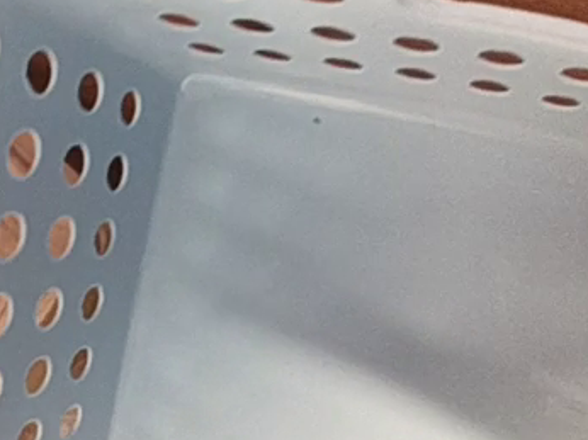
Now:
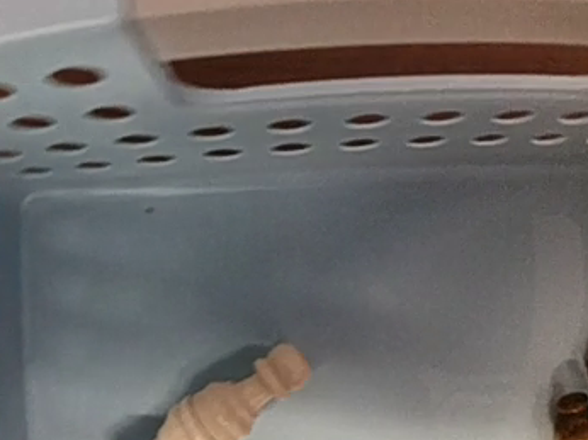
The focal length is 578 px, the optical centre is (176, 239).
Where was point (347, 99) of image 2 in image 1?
[575, 45]
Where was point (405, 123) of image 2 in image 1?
out of view
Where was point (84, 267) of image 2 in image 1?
[233, 164]
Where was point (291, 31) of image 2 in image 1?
out of view
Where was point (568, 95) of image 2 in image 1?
out of view
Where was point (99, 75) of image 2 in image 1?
out of view
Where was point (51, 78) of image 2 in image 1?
out of view
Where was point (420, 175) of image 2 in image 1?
out of view
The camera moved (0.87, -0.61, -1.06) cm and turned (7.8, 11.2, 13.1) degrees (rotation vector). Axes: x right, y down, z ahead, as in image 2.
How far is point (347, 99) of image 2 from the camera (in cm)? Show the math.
Match in image 1: (575, 45)
Lens distortion: too large to triangulate
Estimated depth ≈ 9.2 cm
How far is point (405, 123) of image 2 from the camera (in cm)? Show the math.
Match in image 1: out of view, so can't triangulate
Estimated depth ≈ 10.2 cm
